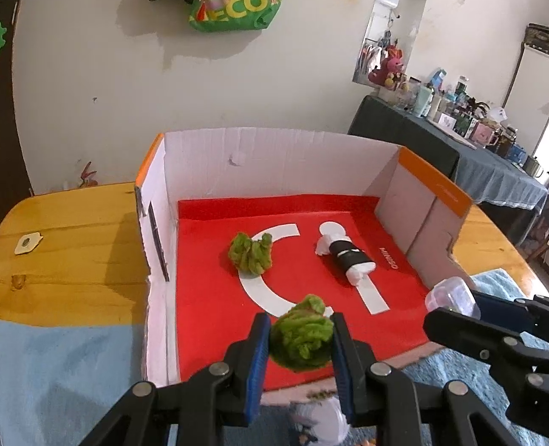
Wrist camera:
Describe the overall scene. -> A black gripper holds a green lump over an open box with a red and white bottom, where another green lump and a white object with a black band are lying. The box stands on a wooden table partly covered with blue cloth. Behind it are a pale wall and a dark-draped table crowded with bottles and other small items.
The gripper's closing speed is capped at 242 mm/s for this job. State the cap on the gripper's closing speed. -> 242 mm/s
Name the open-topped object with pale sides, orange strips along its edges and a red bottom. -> An open box
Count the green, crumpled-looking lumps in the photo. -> Two
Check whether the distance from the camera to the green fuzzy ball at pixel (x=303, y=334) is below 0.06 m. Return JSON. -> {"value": false}
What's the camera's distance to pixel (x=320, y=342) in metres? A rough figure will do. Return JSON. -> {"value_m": 0.10}
